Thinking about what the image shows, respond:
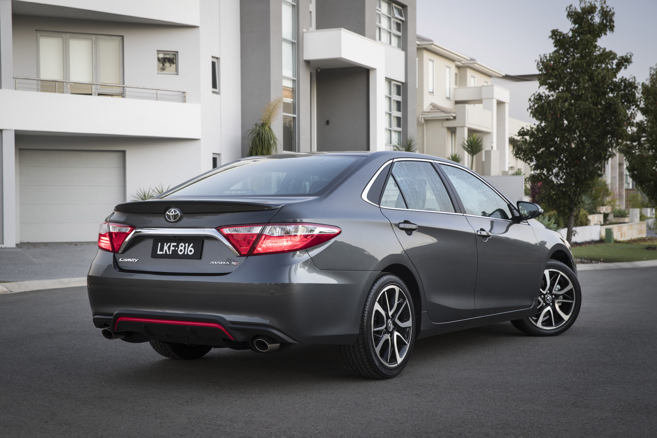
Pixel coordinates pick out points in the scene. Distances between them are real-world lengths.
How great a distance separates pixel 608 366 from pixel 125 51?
19948 millimetres

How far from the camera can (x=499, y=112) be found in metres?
48.1

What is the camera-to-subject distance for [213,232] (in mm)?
4593

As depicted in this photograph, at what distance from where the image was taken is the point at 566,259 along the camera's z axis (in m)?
7.34

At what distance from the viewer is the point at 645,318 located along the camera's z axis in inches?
332

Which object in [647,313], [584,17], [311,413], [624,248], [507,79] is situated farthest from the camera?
[507,79]

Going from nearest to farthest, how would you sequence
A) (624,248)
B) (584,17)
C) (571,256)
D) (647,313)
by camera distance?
(571,256), (647,313), (584,17), (624,248)

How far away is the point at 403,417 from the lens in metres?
4.30

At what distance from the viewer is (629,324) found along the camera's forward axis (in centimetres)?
791

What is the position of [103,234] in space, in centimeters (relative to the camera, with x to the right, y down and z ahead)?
(-153, 10, 510)

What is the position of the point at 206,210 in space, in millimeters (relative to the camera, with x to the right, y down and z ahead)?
(-759, -50, 4672)

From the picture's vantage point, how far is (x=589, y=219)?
28036 millimetres

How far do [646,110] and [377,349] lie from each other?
20207 mm

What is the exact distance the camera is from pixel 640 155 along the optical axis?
72.0 feet

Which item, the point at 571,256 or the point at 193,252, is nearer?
the point at 193,252

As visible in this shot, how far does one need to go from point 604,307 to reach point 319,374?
5.30 meters

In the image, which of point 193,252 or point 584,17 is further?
point 584,17

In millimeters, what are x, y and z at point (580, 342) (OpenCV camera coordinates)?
(2276, 1120, 6794)

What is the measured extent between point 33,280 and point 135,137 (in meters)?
11.7

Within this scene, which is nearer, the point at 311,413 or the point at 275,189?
the point at 311,413

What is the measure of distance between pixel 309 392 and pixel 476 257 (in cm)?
188

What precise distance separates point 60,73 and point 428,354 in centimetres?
1921

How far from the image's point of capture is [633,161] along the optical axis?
2193cm
